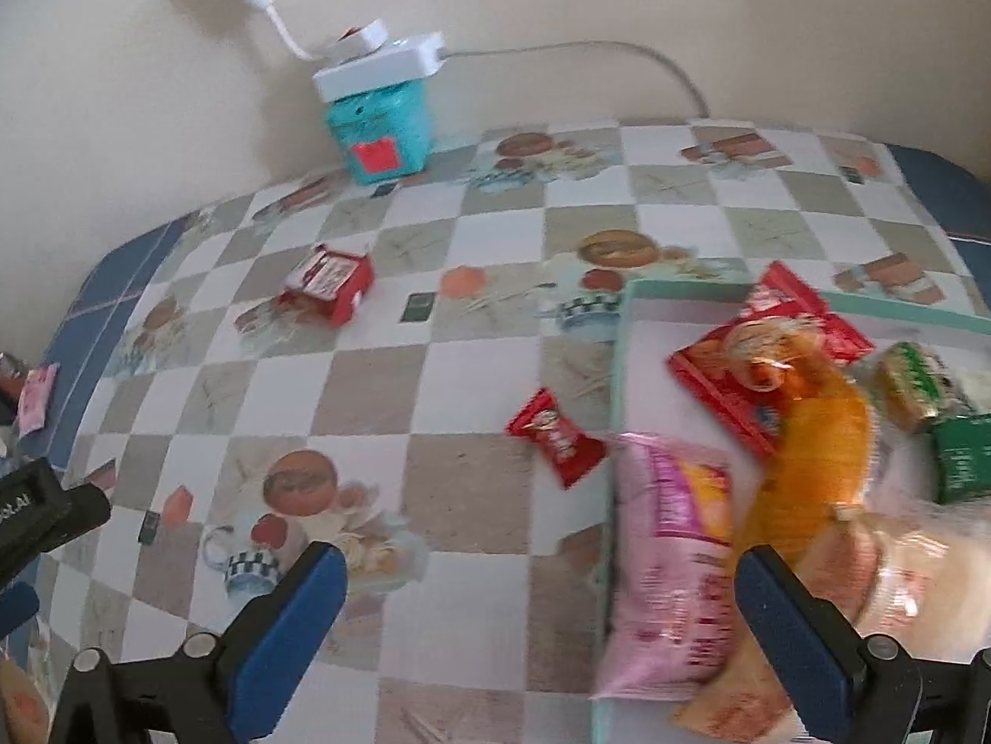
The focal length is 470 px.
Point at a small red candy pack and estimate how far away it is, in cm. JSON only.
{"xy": [556, 437], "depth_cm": 21.5}
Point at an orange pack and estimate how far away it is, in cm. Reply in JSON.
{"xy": [807, 458], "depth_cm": 16.0}
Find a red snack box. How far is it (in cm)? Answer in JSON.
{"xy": [328, 277], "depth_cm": 28.1}
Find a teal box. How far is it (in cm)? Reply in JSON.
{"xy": [380, 130], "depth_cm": 33.6}
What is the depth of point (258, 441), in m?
0.25
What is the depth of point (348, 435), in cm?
24.6
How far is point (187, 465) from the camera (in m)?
0.25
